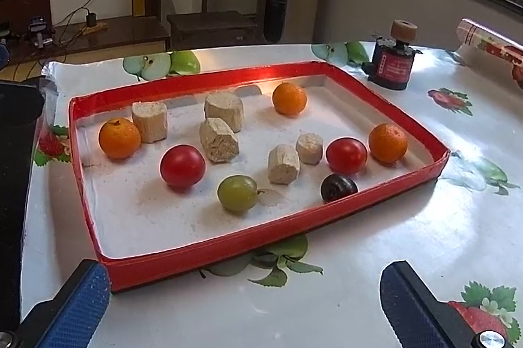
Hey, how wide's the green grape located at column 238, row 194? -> 2.8 centimetres.
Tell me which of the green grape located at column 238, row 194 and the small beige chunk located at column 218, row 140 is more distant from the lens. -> The small beige chunk.
